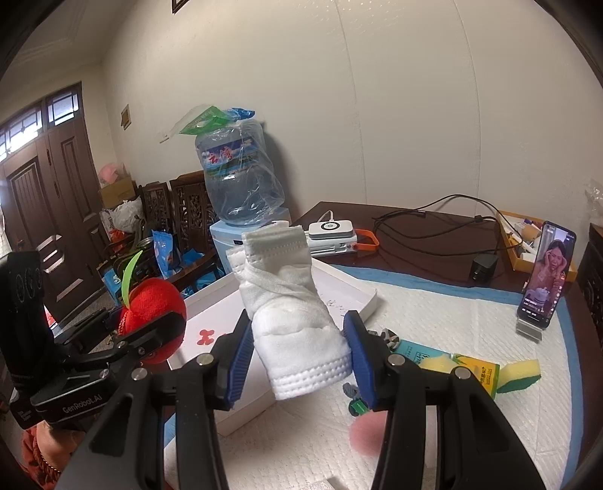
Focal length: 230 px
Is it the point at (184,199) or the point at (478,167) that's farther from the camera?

the point at (184,199)

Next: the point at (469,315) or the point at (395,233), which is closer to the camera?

the point at (469,315)

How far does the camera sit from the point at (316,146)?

781 mm

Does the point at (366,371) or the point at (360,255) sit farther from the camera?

the point at (360,255)

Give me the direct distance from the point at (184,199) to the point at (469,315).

1482 mm

